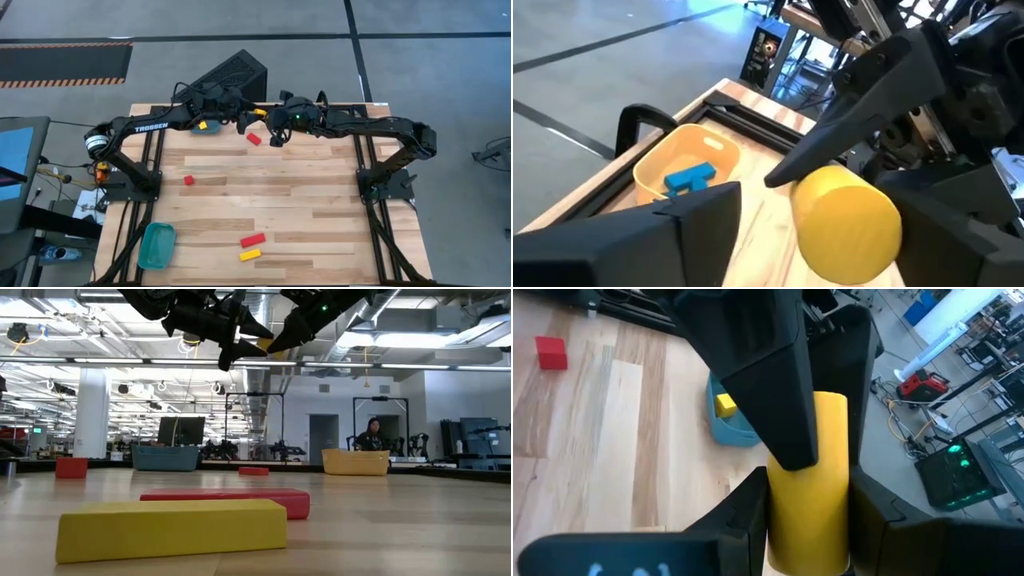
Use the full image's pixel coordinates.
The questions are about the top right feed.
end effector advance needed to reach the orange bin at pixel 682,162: 335 millimetres
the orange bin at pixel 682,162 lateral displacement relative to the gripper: 167 millimetres to the left
